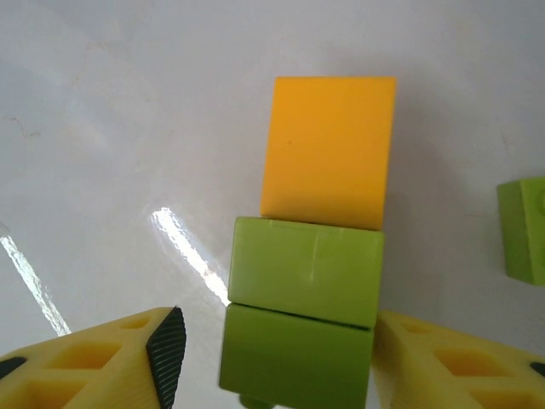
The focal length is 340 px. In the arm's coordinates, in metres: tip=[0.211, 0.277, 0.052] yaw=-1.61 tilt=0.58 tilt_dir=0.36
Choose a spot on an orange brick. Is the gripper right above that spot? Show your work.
Orange brick: pixel (328, 163)
Going straight down, the gripper lands at: (275, 324)
Offset right in the image ≈ 0.015 m
Offset up in the image ≈ 0.044 m
Image right, in the arm's axes = (cos(yaw), sin(yaw)) = (cos(-1.61), sin(-1.61)) = (-0.039, -0.999)
Image up, in the arm's axes = (-sin(yaw), cos(yaw)) = (0.999, -0.039)
Move = offset right · image right + offset up · image up = 0.015 · (-0.039, -0.999) + 0.044 · (0.999, -0.039) = (0.043, -0.017) m
Goal = tip + move = (0.211, 0.277) + (0.043, -0.017) = (0.254, 0.260) m
Distance to move = √(0.043² + (-0.017)²) = 0.046 m
Lined up (within 0.02 m)? 0.046 ≥ 0.02, so no
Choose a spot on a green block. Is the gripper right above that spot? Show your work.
Green block: pixel (306, 268)
Going straight down, the gripper lands at: (275, 324)
Offset right in the image ≈ 0.011 m
Offset up in the image ≈ 0.017 m
Image right, in the arm's axes = (cos(yaw), sin(yaw)) = (cos(-1.61), sin(-1.61)) = (-0.039, -0.999)
Image up, in the arm's axes = (-sin(yaw), cos(yaw)) = (0.999, -0.039)
Move = offset right · image right + offset up · image up = 0.011 · (-0.039, -0.999) + 0.017 · (0.999, -0.039) = (0.017, -0.012) m
Goal = tip + move = (0.211, 0.277) + (0.017, -0.012) = (0.228, 0.265) m
Distance to move = √(0.017² + (-0.012)²) = 0.021 m
Lined up (within 0.02 m)? 0.021 ≥ 0.02, so no
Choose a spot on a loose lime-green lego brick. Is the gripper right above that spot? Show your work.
Loose lime-green lego brick: pixel (524, 228)
Going straight down, the gripper lands at: (275, 324)
Offset right in the image ≈ 0.071 m
Offset up in the image ≈ 0.027 m
Image right, in the arm's axes = (cos(yaw), sin(yaw)) = (cos(-1.61), sin(-1.61)) = (-0.039, -0.999)
Image up, in the arm's axes = (-sin(yaw), cos(yaw)) = (0.999, -0.039)
Move = offset right · image right + offset up · image up = 0.071 · (-0.039, -0.999) + 0.027 · (0.999, -0.039) = (0.024, -0.072) m
Goal = tip + move = (0.211, 0.277) + (0.024, -0.072) = (0.235, 0.205) m
Distance to move = √(0.024² + (-0.072)²) = 0.076 m
Lined up (within 0.02 m)? 0.076 ≥ 0.02, so no
